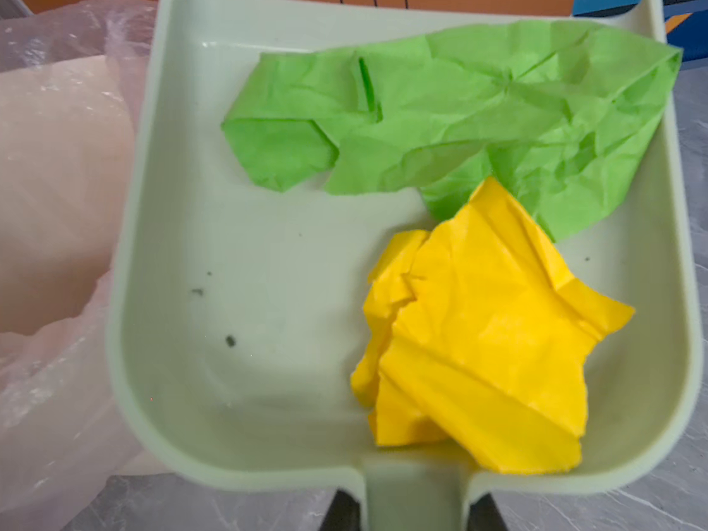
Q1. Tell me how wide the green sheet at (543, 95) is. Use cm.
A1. ~5.0 cm

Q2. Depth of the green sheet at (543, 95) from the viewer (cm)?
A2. ~11.3 cm

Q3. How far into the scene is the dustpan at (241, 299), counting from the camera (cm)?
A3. ~11.0 cm

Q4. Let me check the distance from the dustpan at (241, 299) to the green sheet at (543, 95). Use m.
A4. ~0.094 m

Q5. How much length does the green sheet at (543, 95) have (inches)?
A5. ~4.2 in

